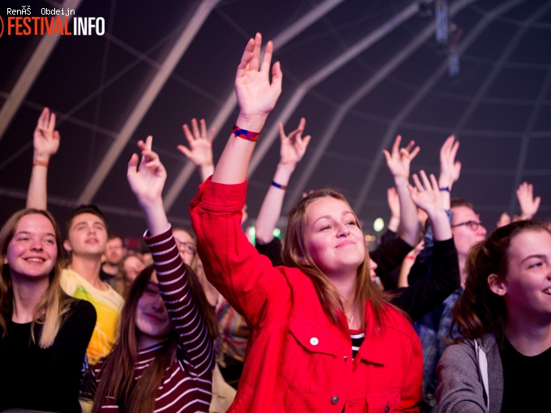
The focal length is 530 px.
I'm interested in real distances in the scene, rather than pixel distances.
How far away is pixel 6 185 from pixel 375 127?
273 inches

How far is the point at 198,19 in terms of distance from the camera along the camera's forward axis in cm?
709

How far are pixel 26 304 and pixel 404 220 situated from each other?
215cm

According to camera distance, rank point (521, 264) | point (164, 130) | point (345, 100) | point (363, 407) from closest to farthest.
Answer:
point (363, 407), point (521, 264), point (164, 130), point (345, 100)

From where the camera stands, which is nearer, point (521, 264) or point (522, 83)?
point (521, 264)

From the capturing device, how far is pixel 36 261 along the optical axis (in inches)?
98.9

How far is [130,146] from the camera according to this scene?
8.04 meters

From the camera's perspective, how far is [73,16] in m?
5.97

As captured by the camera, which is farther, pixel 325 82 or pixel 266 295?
pixel 325 82

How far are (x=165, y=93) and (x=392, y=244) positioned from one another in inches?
214

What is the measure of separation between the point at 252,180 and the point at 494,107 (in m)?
5.11

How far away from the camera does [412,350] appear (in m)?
2.03

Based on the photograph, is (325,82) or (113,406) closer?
(113,406)

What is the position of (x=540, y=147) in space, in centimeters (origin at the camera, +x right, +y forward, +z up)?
(543, 1089, 121)

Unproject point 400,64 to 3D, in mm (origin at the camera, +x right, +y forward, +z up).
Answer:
(2364, 9989, 2686)

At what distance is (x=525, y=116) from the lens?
10.7 m

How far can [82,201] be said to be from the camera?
805cm

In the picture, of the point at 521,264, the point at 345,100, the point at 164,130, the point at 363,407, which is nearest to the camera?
the point at 363,407

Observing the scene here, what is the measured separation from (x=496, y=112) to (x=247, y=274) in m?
10.3

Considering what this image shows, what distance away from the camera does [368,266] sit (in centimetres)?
211

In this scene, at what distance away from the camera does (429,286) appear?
2491mm

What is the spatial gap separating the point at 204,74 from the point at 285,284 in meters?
6.62

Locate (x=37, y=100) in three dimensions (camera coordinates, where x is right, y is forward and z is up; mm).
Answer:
(-2941, 6473, 1318)
